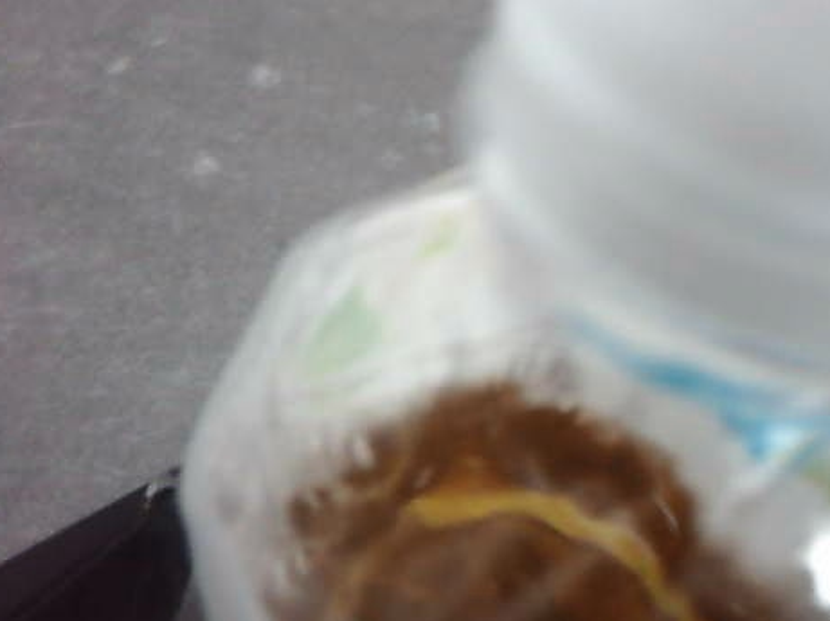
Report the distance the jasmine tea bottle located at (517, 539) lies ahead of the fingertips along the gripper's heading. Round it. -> Around 5 centimetres.
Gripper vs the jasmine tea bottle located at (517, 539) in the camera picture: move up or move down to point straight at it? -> Down.
